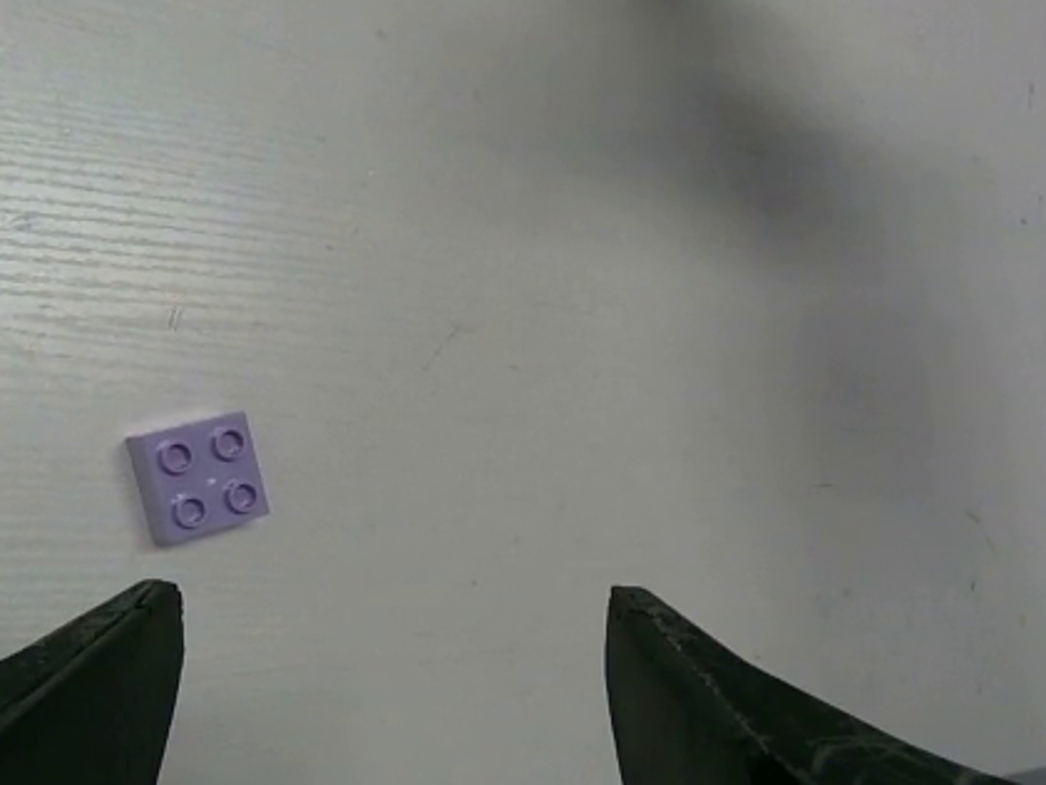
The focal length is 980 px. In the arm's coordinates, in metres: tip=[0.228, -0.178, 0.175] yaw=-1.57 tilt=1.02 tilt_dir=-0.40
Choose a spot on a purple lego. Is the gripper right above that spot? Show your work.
Purple lego: pixel (197, 473)
Spot straight below the gripper: (114, 559)
Offset right in the image ≈ 0.019 m
Offset up in the image ≈ 0.026 m
Image right, in the arm's axes = (cos(yaw), sin(yaw)) = (cos(-1.57), sin(-1.57)) = (0.001, -1.000)
Image up, in the arm's axes = (-sin(yaw), cos(yaw)) = (1.000, 0.001)
Move = offset right × image right + offset up × image up = 0.019 × (0.001, -1.000) + 0.026 × (1.000, 0.001) = (0.026, -0.019) m
Target = tip + move = (0.228, -0.178) + (0.026, -0.019) = (0.254, -0.197) m
Distance to move = √(0.026² + (-0.019)²) = 0.032 m
Lined up (within 0.02 m)? 0.032 ≥ 0.02, so no
